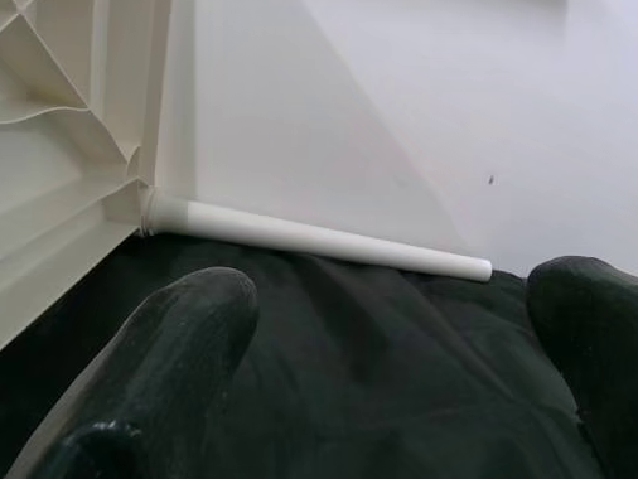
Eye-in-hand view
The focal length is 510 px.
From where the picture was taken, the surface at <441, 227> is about 0.558 m away.
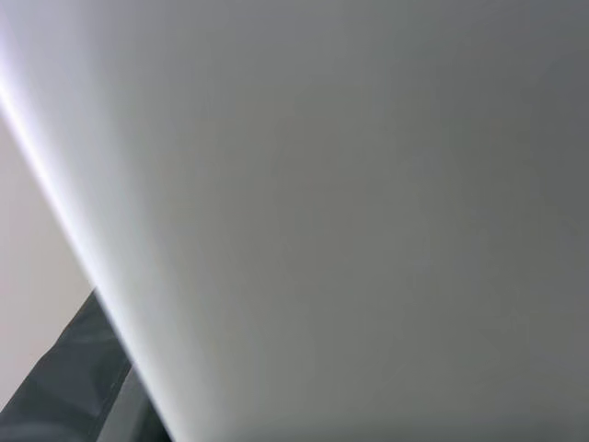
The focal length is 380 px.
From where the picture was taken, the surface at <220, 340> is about 0.090 m away.
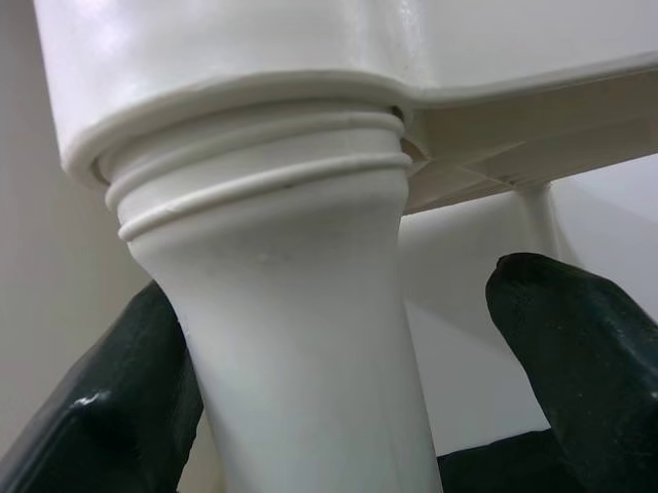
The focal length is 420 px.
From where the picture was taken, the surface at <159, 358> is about 0.063 m away.
